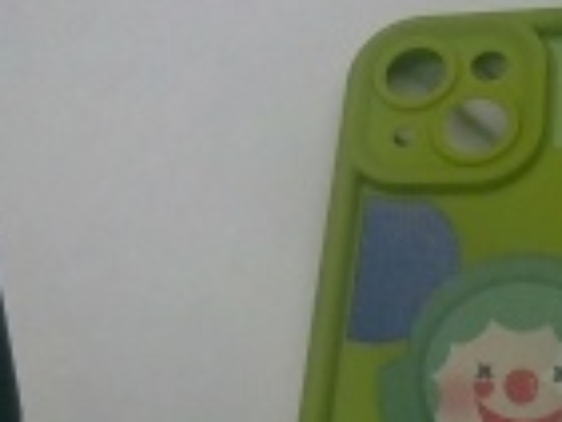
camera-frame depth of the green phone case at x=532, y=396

14.0 centimetres.

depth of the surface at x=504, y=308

14.9 centimetres.

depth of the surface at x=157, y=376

17.7 centimetres.

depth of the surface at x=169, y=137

20.5 centimetres.

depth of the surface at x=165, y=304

18.4 centimetres.

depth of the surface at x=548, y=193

15.7 centimetres.

